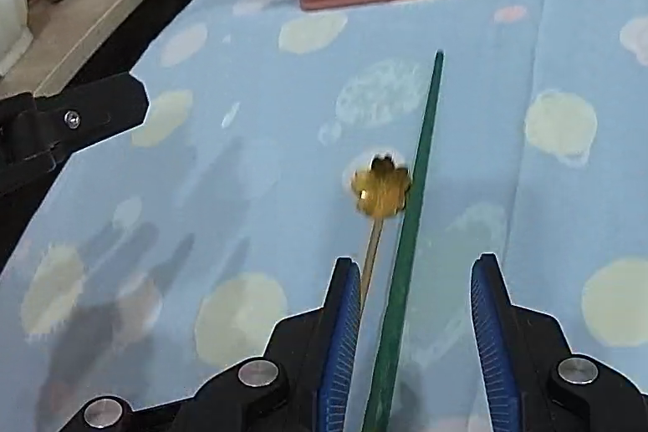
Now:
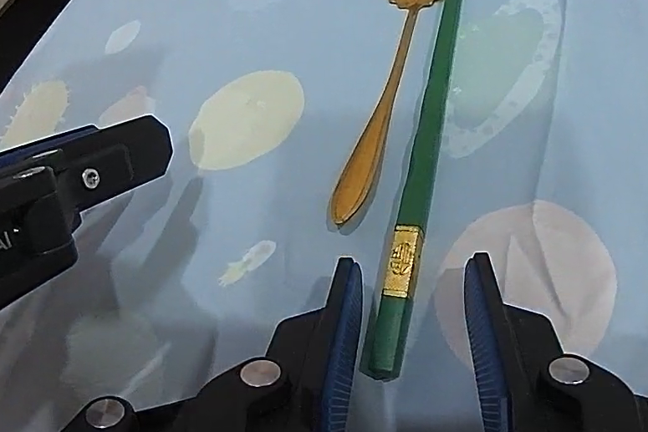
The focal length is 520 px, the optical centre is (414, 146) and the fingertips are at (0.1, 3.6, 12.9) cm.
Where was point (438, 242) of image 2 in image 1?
out of view
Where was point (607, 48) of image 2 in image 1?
[544, 265]
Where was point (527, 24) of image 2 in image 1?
[475, 240]
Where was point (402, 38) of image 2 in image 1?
[368, 251]
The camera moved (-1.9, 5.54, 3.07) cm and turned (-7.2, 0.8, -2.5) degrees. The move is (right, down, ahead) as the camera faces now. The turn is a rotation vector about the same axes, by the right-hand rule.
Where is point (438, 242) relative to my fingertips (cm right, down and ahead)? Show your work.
Match in image 1: out of view, so can't triangulate
Depth by eye ≈ 13.6 cm
Right of the camera = (x - centre x) * depth / focal length = (438 - 414) * 13.6 / 520 = 0.6 cm
Down from the camera = (y - centre y) * depth / focal length = (242 - 146) * 13.6 / 520 = 2.5 cm
From the fingertips = (right, down, depth) - fingertips = (0.6, 2.5, 13.6) - (0.1, 3.6, 12.9) = (0.5, -1.1, 0.7) cm
Between the fingers? maybe
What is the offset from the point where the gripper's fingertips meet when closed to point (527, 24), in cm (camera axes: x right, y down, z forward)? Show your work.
Match in image 1: (475, 240)
Lens distortion: small
Corrected for the turn = (475, 240) rotated by (7.2, -0.8, 2.5) degrees = (464, 176)
Disparity in y = 176 - 24 = 152 px
Pixels from centre = 176 - 146 = 30 px
Depth = (focal length * move down - pixels from centre * move ahead) / disparity = (520 * 5.54 - 30 * 3.07) / 152 = (2880.8 - 92.1) / 152 = 2788.7 / 152 = 18.3 cm
Right of the camera ≈ 4.1 cm
Down from the camera ≈ -4.5 cm
From the fingertips = (right, down, depth) - fingertips = (4.1, -4.5, 18.3) - (0.1, 3.6, 12.9) = (4.0, -8.1, 5.4) cm
Between the fingers? no
